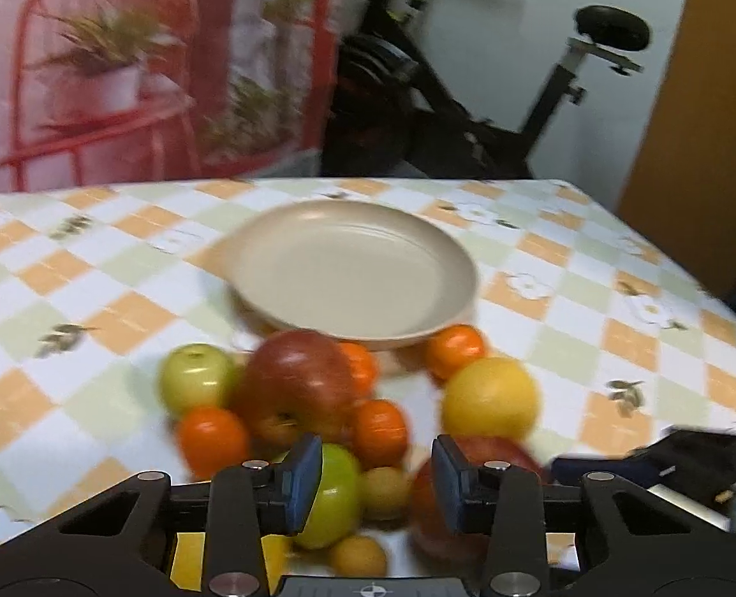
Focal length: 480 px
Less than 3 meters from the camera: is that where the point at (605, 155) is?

yep

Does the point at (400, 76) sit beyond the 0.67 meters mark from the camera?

yep

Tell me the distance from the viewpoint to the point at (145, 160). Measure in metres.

0.92 meters or so.

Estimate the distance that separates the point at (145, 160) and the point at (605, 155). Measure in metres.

About 1.33 meters.

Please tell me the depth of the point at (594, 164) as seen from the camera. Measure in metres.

The camera is 1.39 meters from the point at (594, 164).

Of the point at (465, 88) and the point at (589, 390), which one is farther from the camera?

The point at (465, 88) is further away.

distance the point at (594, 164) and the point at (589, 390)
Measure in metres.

approx 1.32 meters

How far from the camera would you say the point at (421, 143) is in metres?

Somewhere near 1.42 meters.

